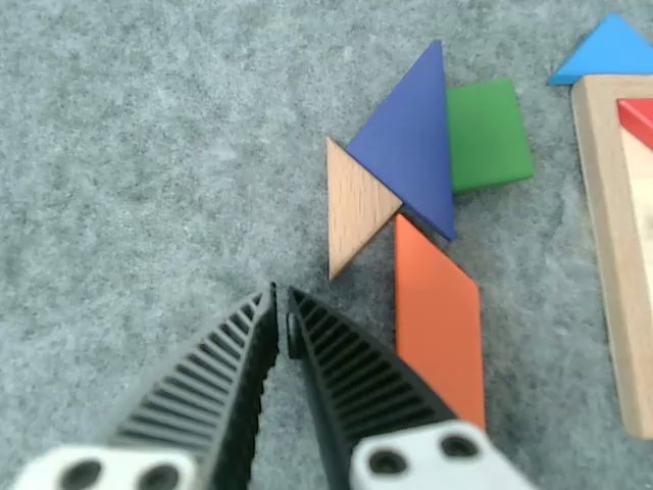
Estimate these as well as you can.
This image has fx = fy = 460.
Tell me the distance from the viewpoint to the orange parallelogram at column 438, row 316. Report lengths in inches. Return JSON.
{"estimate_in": 5.0}
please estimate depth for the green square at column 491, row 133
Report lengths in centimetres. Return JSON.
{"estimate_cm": 14.3}
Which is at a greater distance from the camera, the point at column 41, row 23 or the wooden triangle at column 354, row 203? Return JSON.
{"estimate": "point at column 41, row 23"}
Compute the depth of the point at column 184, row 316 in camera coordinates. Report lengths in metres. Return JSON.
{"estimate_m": 0.138}
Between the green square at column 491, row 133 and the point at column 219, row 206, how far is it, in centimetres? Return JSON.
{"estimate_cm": 8.7}
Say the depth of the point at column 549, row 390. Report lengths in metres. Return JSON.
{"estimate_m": 0.140}
